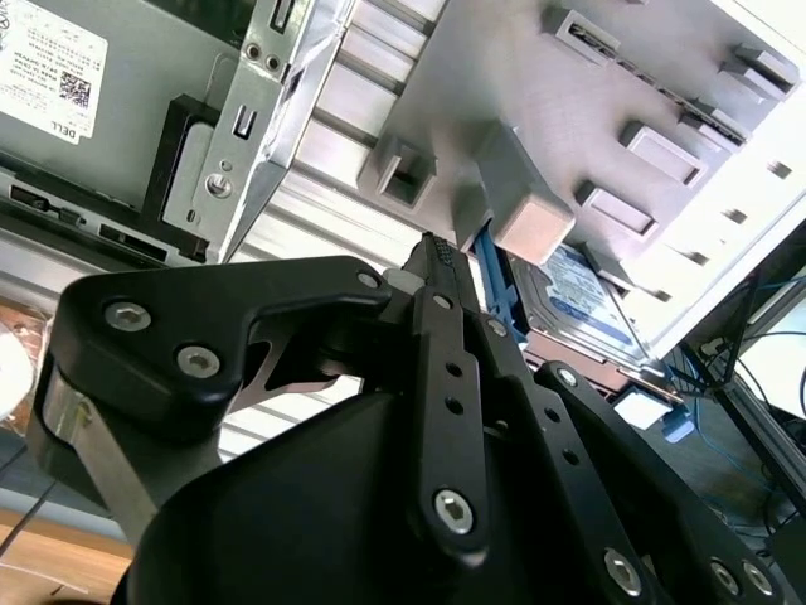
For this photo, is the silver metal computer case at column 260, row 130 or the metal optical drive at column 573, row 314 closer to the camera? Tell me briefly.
Pretty sure it's the silver metal computer case.

